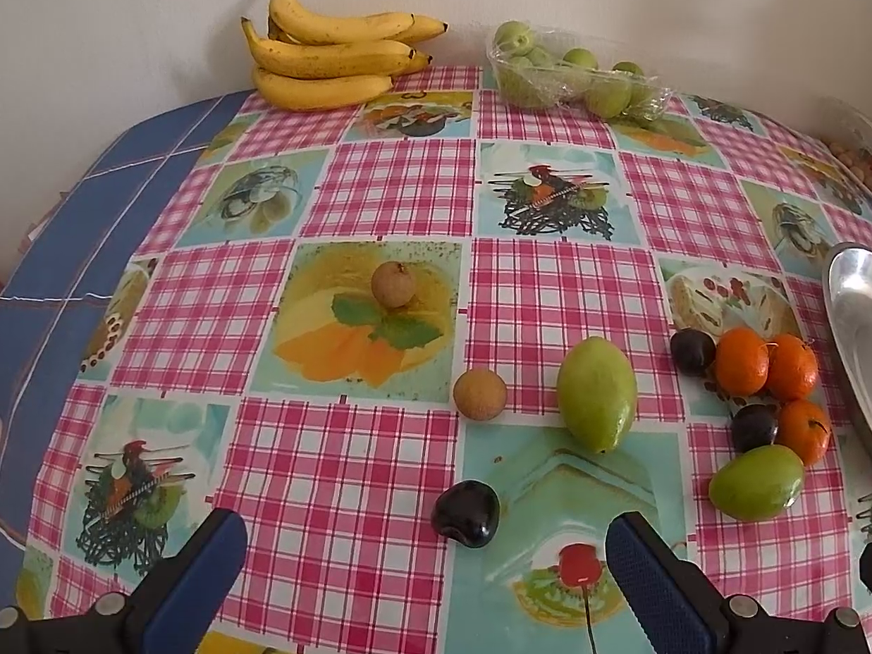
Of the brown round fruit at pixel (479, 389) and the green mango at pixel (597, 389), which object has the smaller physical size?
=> the brown round fruit
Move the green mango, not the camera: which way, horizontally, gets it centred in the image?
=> left
